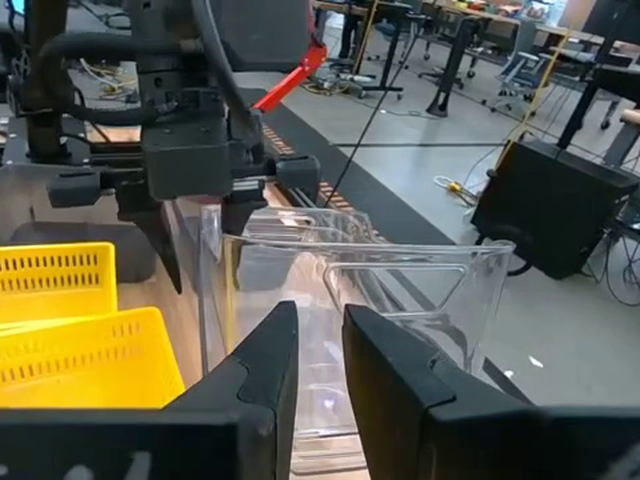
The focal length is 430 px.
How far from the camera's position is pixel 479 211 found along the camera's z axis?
2513 mm

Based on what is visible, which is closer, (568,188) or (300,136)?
(568,188)

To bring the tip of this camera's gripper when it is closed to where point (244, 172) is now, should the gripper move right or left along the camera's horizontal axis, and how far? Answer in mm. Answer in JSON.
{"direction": "left", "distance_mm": 55}

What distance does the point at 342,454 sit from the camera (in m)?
0.376

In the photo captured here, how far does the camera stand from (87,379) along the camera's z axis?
37.1cm

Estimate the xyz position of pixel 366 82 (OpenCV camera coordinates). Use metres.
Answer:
(0.477, -1.676, 4.642)

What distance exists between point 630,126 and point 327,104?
2.531 metres

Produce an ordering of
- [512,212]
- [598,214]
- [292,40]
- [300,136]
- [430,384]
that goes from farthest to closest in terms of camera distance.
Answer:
1. [300,136]
2. [512,212]
3. [598,214]
4. [292,40]
5. [430,384]

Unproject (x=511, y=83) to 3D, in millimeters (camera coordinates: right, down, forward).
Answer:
(2136, -1760, 5033)

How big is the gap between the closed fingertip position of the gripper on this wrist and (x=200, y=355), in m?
0.348

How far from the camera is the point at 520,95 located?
16.777ft

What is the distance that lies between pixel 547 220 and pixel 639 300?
0.670 metres

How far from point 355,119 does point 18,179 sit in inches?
146.63

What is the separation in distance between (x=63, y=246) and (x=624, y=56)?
3.175 meters

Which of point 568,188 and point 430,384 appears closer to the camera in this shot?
point 430,384

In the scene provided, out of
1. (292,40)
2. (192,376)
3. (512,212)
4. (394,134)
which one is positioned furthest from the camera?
(394,134)

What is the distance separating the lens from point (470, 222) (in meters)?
2.588

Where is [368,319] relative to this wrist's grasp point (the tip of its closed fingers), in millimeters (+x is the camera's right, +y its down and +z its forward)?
(9, -2, -17)

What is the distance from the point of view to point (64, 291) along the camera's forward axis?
44.7 centimetres

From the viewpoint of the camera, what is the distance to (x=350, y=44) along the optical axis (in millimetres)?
4609

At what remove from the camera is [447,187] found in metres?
3.093

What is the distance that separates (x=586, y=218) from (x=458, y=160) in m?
1.582

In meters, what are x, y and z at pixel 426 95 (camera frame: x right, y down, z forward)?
(1.202, -1.658, 5.067)

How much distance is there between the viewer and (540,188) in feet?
7.317

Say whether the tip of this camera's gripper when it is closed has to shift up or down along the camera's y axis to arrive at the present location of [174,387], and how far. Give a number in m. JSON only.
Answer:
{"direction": "down", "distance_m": 0.099}

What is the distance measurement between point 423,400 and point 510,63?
18.821 feet

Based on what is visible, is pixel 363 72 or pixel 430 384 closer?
pixel 430 384
